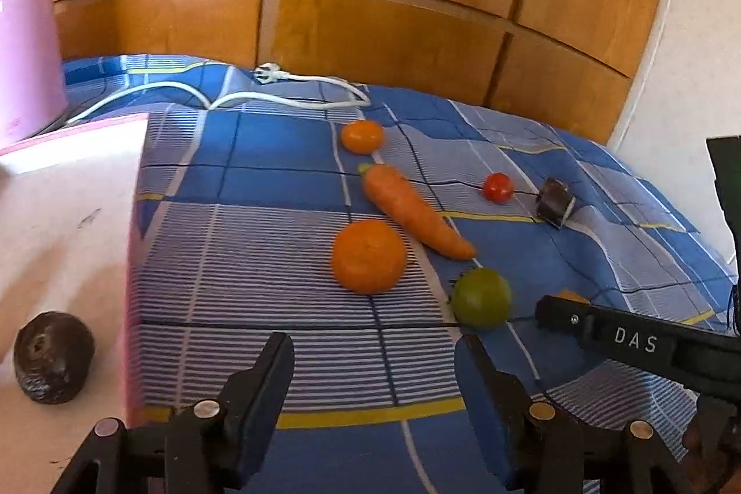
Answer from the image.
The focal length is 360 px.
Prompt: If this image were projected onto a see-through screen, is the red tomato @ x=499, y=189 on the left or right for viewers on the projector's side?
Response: right

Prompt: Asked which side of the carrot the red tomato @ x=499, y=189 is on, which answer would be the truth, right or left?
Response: right

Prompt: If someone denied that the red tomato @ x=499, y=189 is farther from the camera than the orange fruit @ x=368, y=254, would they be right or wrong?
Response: wrong

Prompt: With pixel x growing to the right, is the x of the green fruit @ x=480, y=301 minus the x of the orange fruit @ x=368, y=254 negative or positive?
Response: positive

